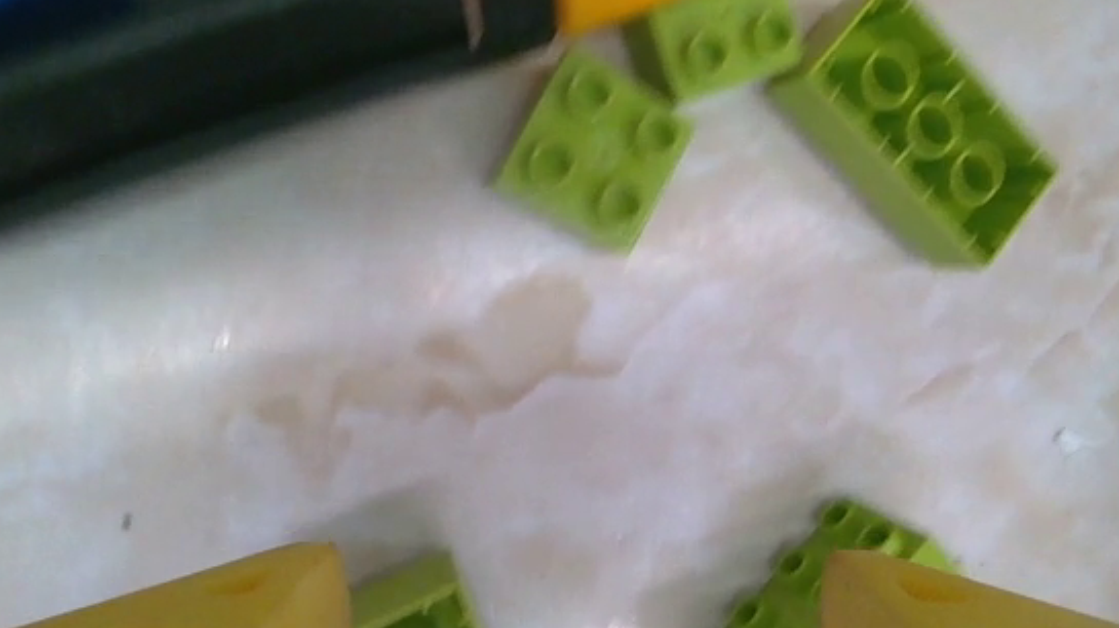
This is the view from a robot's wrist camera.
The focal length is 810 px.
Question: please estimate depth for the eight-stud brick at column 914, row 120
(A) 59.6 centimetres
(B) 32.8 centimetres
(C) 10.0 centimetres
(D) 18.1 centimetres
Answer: D

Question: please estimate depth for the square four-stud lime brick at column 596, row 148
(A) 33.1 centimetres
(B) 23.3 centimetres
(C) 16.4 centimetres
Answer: C

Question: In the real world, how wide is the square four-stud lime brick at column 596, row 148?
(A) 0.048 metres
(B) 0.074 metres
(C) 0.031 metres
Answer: C

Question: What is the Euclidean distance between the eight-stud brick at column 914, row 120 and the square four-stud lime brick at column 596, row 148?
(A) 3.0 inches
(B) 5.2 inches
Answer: A

